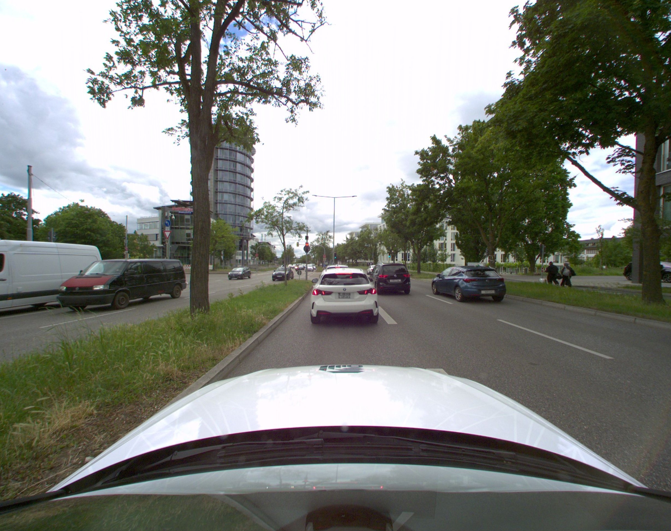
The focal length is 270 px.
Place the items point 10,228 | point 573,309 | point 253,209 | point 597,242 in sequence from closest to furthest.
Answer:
point 573,309 < point 253,209 < point 597,242 < point 10,228

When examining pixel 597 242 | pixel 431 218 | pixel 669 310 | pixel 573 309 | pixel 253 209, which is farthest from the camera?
pixel 597 242

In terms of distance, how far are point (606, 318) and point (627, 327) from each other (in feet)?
4.02

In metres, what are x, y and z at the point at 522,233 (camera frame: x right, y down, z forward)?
(22.85, -3.86, 32.31)

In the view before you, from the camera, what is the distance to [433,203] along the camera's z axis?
19.8 m

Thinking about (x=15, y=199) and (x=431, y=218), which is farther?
(x=15, y=199)

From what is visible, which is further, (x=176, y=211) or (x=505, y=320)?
(x=176, y=211)

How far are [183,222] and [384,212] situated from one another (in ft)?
195

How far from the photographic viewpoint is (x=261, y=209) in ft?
52.2

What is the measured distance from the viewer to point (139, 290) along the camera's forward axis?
11.1 meters

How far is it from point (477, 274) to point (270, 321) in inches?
307

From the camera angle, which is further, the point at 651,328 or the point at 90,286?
the point at 90,286

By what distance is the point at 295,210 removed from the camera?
16.8 meters

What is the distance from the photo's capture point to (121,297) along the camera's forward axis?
33.0ft

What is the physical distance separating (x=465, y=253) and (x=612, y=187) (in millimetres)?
24533

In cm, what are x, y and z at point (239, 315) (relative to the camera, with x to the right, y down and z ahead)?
(-241, 123, 672)

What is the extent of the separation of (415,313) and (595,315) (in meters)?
4.90

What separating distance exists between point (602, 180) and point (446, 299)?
667cm

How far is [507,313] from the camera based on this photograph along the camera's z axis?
8141 mm

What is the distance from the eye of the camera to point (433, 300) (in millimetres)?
11119

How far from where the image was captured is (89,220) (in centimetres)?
4888

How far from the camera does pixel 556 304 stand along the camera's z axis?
9.06 meters

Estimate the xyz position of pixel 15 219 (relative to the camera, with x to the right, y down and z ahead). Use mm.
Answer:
(-72299, -10325, 60490)
